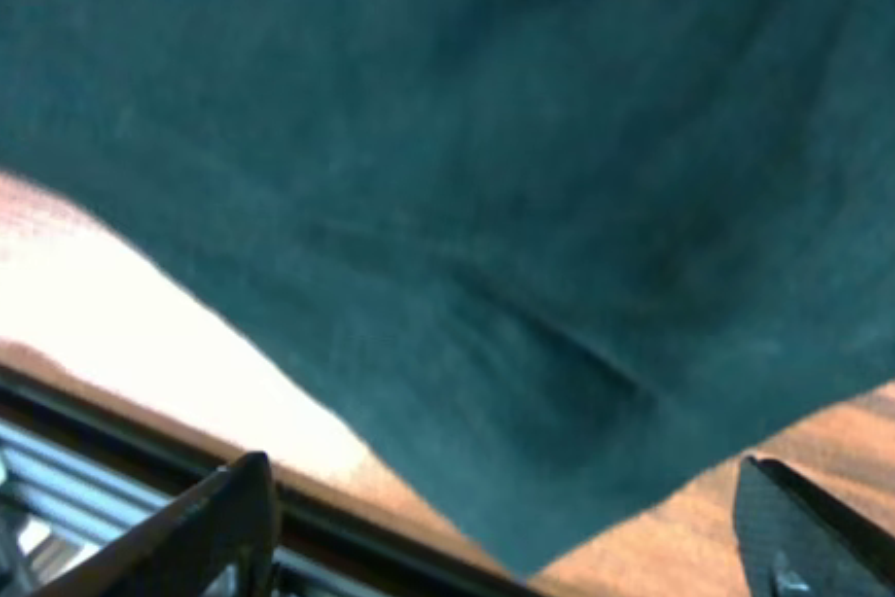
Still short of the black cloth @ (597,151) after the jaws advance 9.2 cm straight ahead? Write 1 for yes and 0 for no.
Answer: 0
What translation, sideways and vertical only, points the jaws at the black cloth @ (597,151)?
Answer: right 1.4 cm, up 3.6 cm
